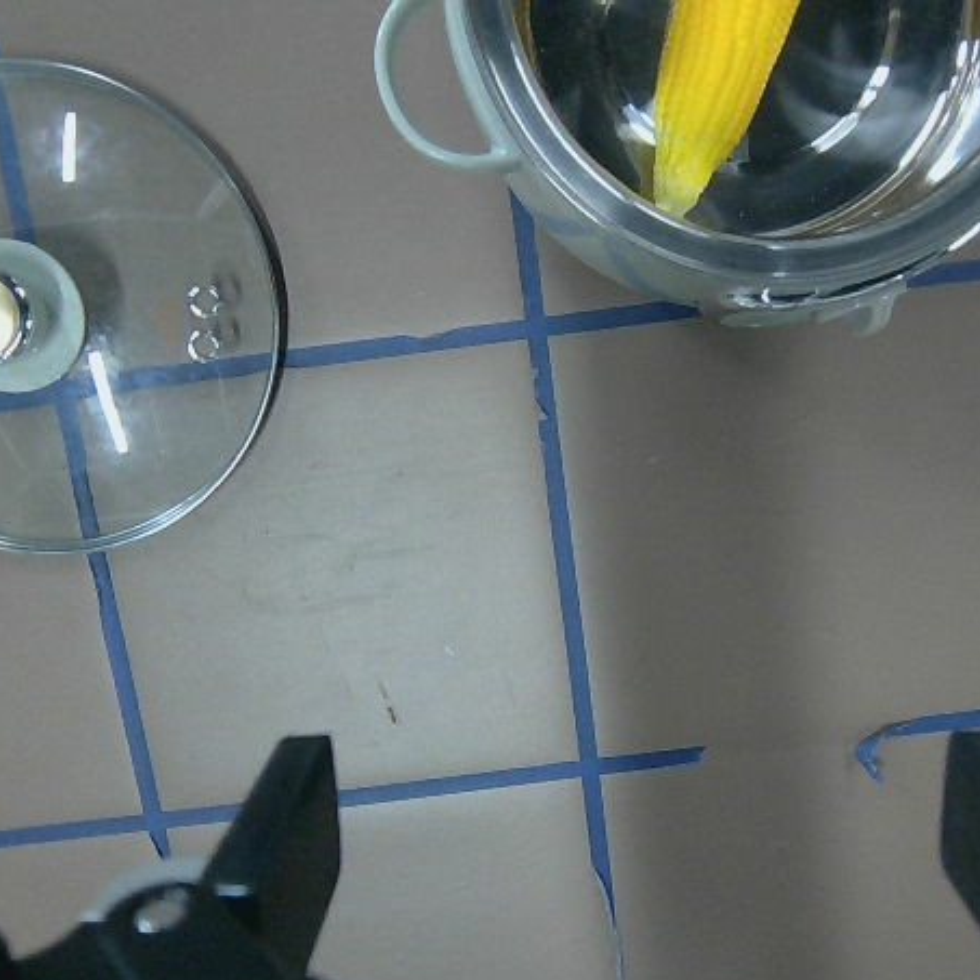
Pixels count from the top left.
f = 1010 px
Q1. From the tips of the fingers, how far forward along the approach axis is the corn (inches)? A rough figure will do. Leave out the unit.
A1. 11

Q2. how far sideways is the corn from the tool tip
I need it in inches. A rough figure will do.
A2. right: 2

